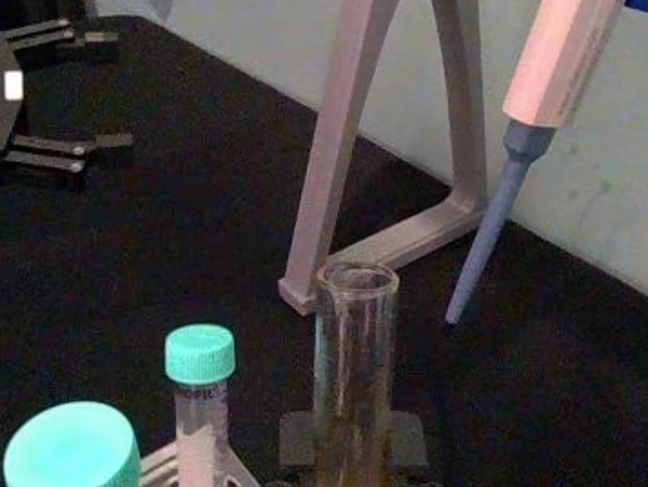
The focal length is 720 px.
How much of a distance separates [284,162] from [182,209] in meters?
0.099

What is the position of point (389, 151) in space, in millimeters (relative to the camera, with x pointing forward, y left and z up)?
(581, -53, 75)

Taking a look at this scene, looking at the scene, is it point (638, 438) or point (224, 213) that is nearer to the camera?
point (638, 438)

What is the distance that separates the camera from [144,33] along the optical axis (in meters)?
0.793

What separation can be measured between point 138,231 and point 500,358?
0.247m

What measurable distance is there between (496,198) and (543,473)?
13.7 cm

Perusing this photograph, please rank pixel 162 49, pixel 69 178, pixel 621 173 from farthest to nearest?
pixel 162 49 → pixel 621 173 → pixel 69 178

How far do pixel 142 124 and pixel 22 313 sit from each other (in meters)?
0.247

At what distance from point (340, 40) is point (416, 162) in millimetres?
220

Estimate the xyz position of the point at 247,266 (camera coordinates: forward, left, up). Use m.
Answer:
(0.453, 0.048, -0.014)

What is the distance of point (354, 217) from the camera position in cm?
49.9

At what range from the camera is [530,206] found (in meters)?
0.490

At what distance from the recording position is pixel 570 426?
35.6 cm

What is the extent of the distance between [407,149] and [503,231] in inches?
4.58

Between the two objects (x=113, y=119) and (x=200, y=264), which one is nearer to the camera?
(x=200, y=264)

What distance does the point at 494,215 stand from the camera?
11.26 inches

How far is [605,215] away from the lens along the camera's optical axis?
0.446 m

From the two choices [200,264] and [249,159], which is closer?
[200,264]

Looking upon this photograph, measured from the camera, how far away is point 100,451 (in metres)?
0.191

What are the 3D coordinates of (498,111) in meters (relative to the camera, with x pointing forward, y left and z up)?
(0.481, -0.118, 0.090)

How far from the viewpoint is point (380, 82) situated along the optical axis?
563 mm

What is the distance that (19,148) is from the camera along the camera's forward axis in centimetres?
33.9

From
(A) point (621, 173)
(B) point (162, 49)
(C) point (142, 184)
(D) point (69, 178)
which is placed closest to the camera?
(D) point (69, 178)
